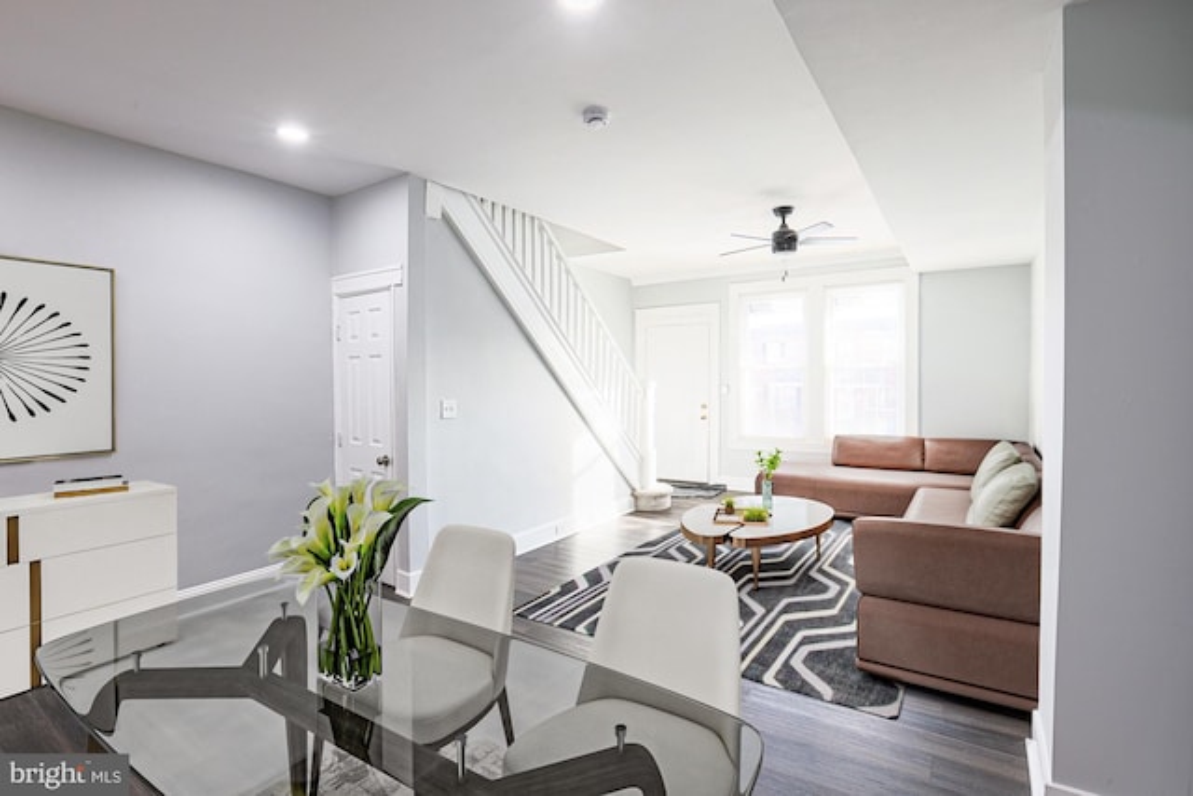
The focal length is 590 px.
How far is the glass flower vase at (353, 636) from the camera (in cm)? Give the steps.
Edges: (349, 594), (349, 690)
Actual span: about 22.6 cm
Apparent span = 690 - 594 = 96 px
Depth = focal length * actual span / apparent span = 590 * 22.6 / 96 = 138.9 cm
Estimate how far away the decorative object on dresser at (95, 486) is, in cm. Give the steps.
Edges: (52, 489), (128, 482)
Actual span: about 35.3 cm
Apparent span = sqrt((128 - 52)^2 + (489 - 482)^2) = 76 px
Depth = focal length * actual span / apparent span = 590 * 35.3 / 76 = 274.0 cm
